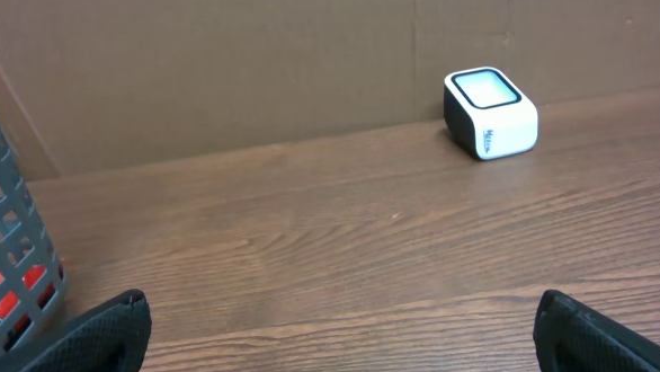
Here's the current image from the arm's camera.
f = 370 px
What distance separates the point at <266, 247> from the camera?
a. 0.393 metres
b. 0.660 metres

a

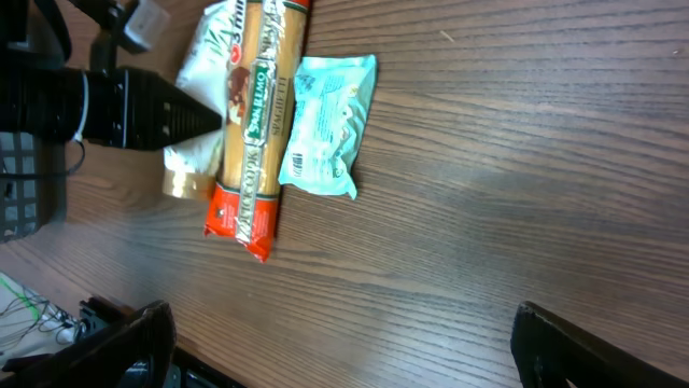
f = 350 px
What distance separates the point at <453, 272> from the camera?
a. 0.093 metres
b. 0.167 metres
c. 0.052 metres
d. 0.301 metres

d

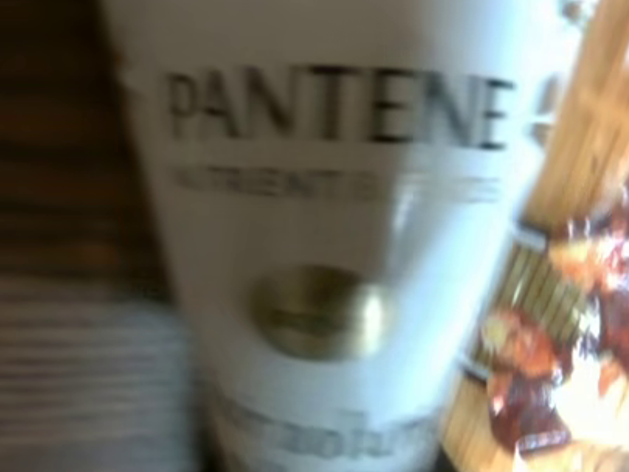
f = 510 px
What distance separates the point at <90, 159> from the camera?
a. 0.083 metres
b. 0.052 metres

a

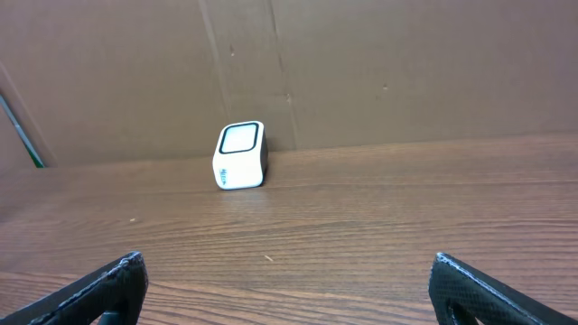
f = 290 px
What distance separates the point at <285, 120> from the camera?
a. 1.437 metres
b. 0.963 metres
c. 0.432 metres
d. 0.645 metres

d

